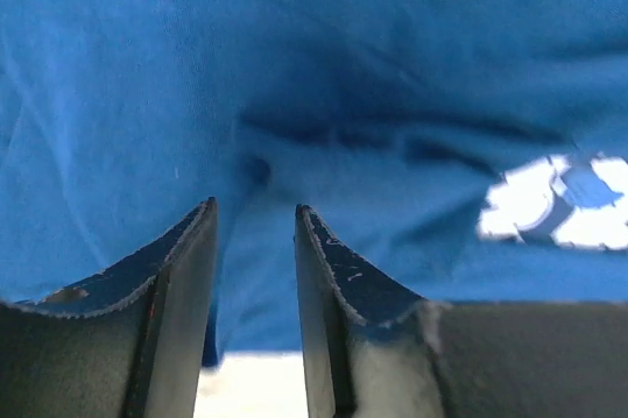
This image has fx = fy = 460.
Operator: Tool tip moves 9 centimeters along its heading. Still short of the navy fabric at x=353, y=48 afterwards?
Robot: No
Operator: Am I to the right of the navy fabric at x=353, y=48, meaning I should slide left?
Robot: No
